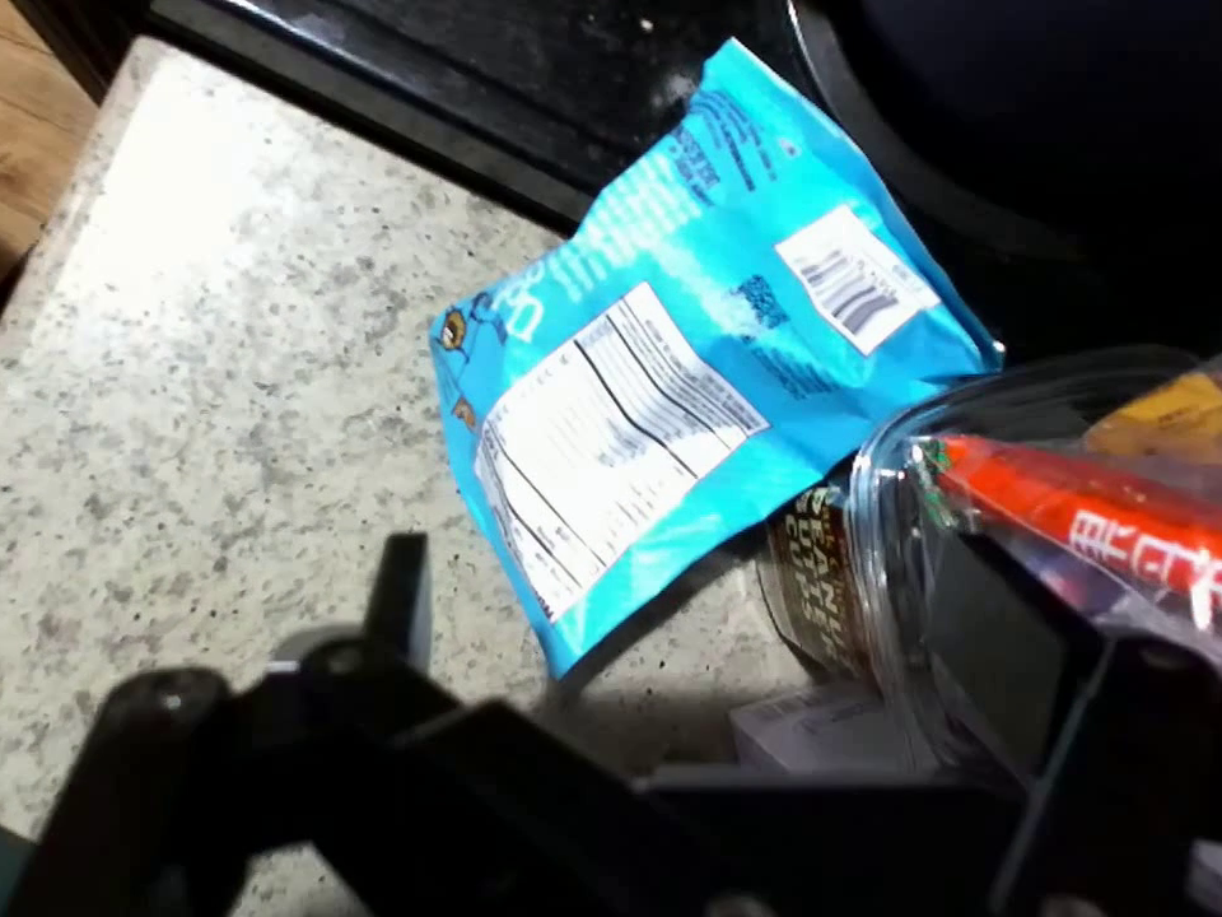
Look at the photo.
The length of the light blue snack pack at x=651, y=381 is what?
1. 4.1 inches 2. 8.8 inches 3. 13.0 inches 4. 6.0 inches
4.

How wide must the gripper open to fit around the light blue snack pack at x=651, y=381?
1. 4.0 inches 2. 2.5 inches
1.

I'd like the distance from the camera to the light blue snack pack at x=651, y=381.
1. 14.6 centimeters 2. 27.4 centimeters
2.

